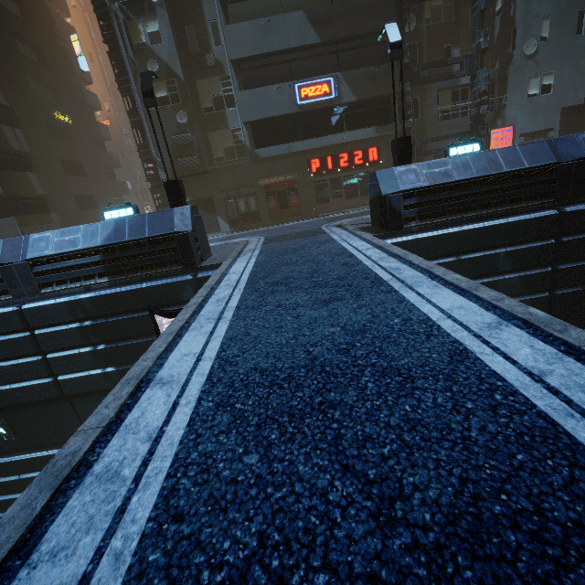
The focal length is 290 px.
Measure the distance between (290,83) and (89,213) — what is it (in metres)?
22.4

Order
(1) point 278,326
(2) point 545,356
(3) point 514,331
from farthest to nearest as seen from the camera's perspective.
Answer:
(1) point 278,326 → (3) point 514,331 → (2) point 545,356

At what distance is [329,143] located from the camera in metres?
17.2

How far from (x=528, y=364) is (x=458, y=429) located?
1092 mm

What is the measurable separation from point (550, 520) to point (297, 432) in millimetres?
1513

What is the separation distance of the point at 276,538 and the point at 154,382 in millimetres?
2399

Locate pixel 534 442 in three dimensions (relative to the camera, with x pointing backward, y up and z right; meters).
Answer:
(-1.89, -0.97, 1.56)

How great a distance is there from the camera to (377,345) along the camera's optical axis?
10.9 feet

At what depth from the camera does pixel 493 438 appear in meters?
1.97

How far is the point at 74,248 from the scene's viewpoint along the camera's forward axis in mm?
9711

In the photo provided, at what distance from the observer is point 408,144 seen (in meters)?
11.1

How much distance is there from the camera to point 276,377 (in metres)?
3.05

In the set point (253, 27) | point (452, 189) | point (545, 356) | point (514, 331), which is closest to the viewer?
point (545, 356)

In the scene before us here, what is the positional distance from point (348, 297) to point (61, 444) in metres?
14.0

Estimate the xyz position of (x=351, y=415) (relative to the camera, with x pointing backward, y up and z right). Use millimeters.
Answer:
(-2379, -1000, 479)

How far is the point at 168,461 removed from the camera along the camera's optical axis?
226 centimetres

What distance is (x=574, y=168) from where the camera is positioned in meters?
9.33

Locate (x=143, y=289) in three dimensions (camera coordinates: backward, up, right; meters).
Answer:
(-9.66, 0.11, -4.93)

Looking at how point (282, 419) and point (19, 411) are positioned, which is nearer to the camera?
point (282, 419)

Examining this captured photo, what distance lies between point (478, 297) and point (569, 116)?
28116mm

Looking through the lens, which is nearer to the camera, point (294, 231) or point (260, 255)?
point (260, 255)

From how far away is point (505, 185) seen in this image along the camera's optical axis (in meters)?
9.45

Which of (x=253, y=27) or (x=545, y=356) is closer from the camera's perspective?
(x=545, y=356)
